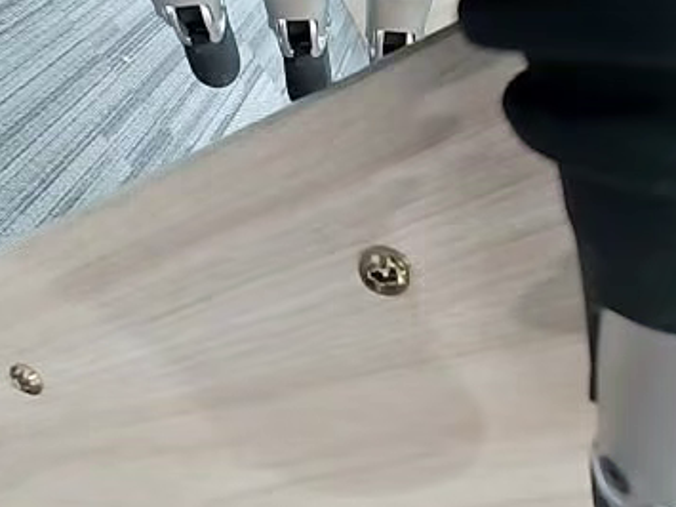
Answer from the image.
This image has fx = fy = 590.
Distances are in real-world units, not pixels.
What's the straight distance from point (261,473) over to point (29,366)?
0.071 m.

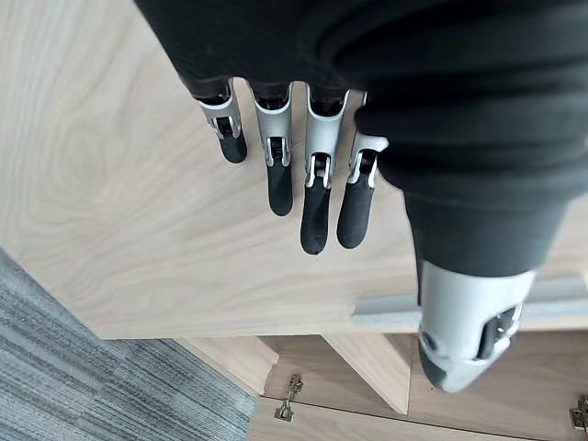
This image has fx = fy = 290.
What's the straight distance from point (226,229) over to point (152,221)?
0.082 m.

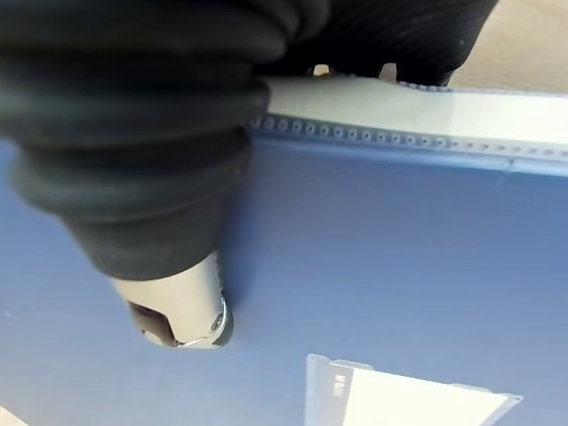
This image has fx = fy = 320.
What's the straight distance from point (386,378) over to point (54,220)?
0.127 m.

